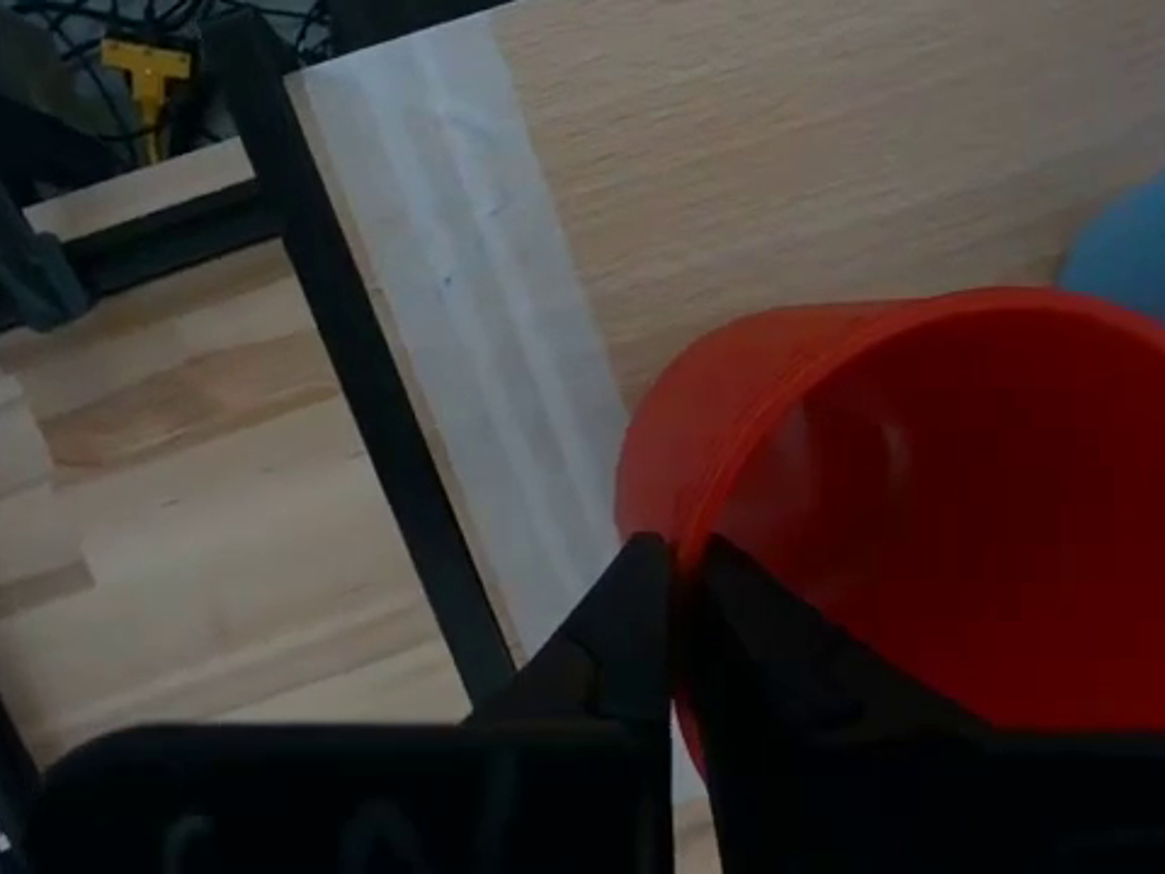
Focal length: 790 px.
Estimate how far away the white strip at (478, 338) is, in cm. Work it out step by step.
Physical size ≈ 4.2 cm
Opposite edges: (410, 364), (585, 300)
Size in pixels = sqrt((585 - 410)^2 + (364 - 300)^2) = 186 px
Depth = focal length * physical size / size in pixels = 790 * 4.2 / 186 = 17.8 cm
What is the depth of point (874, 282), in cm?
18.4
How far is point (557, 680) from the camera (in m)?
0.066
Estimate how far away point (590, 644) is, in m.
0.073
